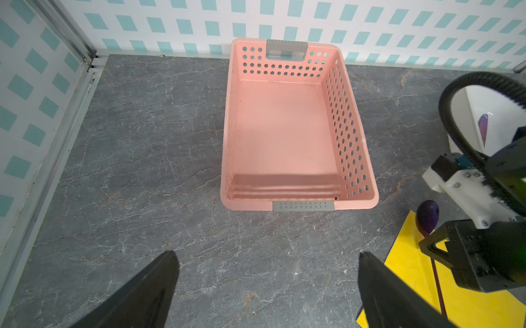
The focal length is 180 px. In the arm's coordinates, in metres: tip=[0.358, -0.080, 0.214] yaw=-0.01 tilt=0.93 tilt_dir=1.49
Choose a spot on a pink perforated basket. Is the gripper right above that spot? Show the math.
Pink perforated basket: at (284, 128)
Going straight down, the gripper lands at: (252, 258)
Error right in the image ≈ 0.059 m
Error up in the image ≈ 0.220 m
Image right, in the arm's axes = (cos(yaw), sin(yaw)) = (cos(-0.01), sin(-0.01)) = (1.000, -0.010)
Image up, in the arm's axes = (-sin(yaw), cos(yaw)) = (0.010, 1.000)
Move = error right × image right + error up × image up = 0.059 × (1.000, -0.010) + 0.220 × (0.010, 1.000) = (0.061, 0.219) m
Goal = tip + move = (0.358, -0.080) + (0.061, 0.219) = (0.419, 0.139) m
Distance to move = √(0.061² + 0.219²) = 0.227 m
Lined up (within 0.02 m)? 0.227 ≥ 0.02, so no
